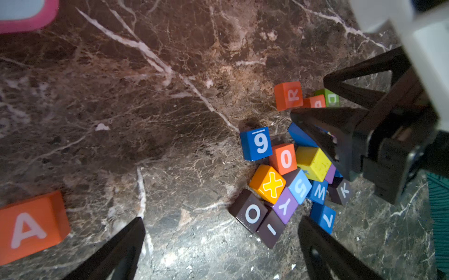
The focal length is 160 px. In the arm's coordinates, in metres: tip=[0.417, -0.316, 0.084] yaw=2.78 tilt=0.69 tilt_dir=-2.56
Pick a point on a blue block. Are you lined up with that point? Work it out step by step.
Blue block: pixel (323, 215)
Spot straight below the gripper: (192, 196)
Offset right in the picture ≈ 0.173 m
Offset up in the picture ≈ -0.041 m
Picture right, in the arm's axes = (cos(yaw), sin(yaw)) = (cos(2.78), sin(2.78)) = (-0.935, 0.354)
Picture up, in the arm's axes = (-sin(yaw), cos(yaw)) = (-0.354, -0.935)
Move = offset right × picture right + offset up × picture up = 0.173 × (-0.935, 0.354) + (-0.041) × (-0.354, -0.935) = (-0.147, 0.100) m
Target = tip + move = (0.417, -0.316) + (-0.147, 0.100) = (0.270, -0.216) m
Distance to move = √((-0.147)² + 0.100²) = 0.178 m
Lined up (within 0.02 m)? 0.178 ≥ 0.02, so no
